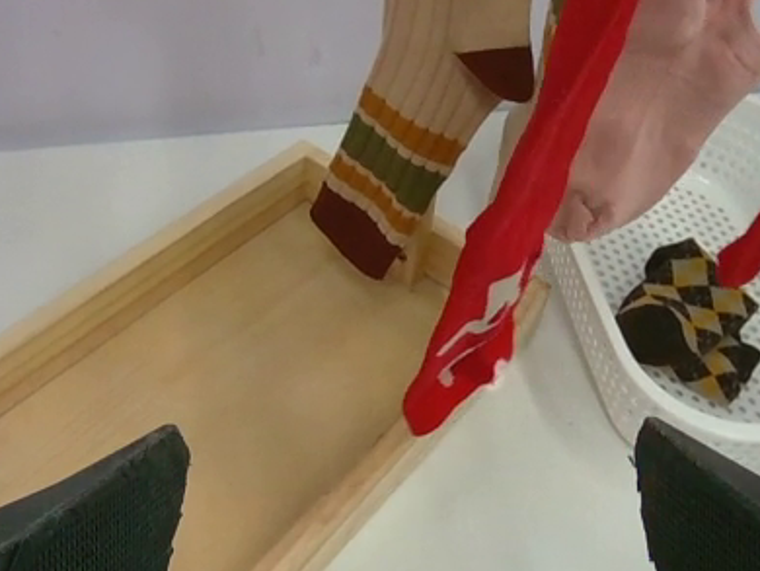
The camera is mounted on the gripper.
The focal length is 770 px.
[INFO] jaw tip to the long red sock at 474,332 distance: 16.3 centimetres.
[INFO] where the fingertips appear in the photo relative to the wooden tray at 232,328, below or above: Below.
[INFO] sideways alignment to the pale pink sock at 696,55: 10.8 centimetres to the right.
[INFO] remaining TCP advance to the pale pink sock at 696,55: 18.3 centimetres.
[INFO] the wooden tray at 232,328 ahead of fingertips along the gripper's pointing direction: 27.1 centimetres.
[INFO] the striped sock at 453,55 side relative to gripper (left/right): Right.
